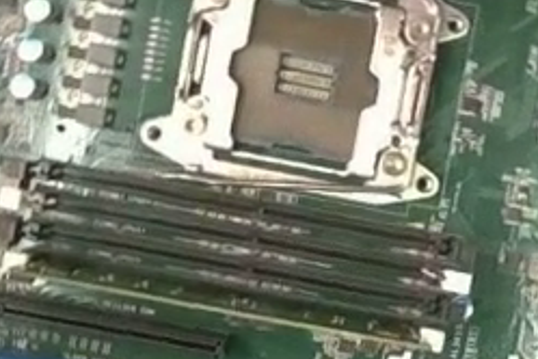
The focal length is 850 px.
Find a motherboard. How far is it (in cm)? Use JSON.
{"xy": [240, 148], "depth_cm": 28.9}
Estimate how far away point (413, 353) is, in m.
0.297
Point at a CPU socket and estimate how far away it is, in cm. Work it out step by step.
Location: (307, 61)
Edge pixels: (181, 58), (426, 99)
Span in pixels = √((426 − 181)² + (99 − 58)²) = 248 px
True span ≈ 8.4 cm
Depth = focal length × true span ÷ span in pixels = 850 × 8.4 ÷ 248 = 28.8 cm
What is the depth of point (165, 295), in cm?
29.2
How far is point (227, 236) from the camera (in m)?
0.290
